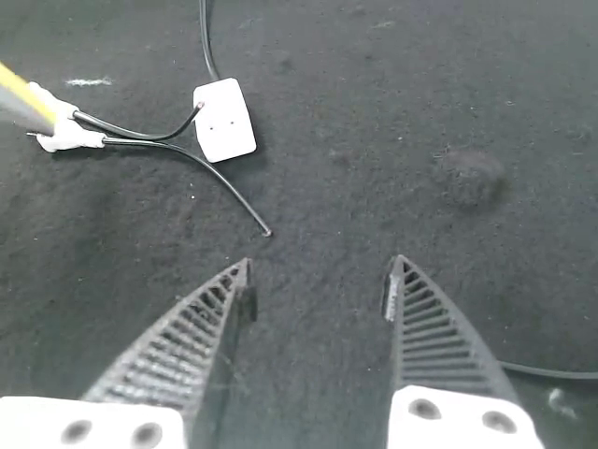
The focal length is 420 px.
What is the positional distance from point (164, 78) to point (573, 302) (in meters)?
0.268

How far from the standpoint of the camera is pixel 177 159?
0.821ft

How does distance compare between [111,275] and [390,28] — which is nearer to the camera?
[111,275]

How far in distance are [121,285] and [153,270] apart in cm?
1.7

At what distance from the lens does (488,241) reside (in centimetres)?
20.0

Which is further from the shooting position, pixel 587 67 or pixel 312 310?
pixel 587 67

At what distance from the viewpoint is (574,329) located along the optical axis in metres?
0.176

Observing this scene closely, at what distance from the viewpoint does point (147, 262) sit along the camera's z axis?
21.8cm

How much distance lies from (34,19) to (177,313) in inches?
14.23

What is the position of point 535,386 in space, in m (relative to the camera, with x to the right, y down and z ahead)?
(0.095, 0.066, 0.167)

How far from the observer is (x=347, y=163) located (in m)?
0.233

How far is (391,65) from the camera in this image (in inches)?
10.51

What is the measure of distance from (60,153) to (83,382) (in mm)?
145

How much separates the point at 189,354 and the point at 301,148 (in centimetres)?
16.8

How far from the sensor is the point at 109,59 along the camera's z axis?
308 mm

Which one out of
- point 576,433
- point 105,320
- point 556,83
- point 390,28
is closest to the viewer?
point 576,433

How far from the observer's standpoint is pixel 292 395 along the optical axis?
17.8 centimetres

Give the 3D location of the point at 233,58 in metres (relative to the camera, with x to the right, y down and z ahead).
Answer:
(-0.041, -0.110, 0.292)

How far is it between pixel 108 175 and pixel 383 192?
15.9 centimetres

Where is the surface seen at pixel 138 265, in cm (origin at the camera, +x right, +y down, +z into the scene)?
(-7.9, 2.4, 21.8)

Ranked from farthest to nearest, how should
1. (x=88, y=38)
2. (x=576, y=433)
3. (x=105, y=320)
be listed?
(x=88, y=38), (x=105, y=320), (x=576, y=433)

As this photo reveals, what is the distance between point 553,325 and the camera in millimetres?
178

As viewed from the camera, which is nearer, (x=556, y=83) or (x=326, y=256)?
(x=326, y=256)
